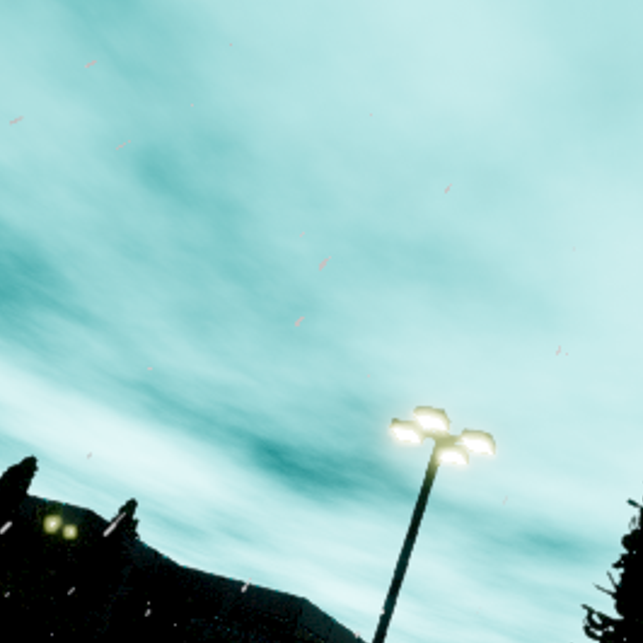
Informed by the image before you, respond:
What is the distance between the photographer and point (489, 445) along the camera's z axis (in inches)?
664

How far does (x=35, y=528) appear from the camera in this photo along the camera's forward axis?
6782cm

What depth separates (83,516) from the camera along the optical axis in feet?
245

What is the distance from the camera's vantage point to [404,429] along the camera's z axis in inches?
699

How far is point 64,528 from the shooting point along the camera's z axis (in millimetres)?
50858

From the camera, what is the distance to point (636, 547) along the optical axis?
2364 centimetres
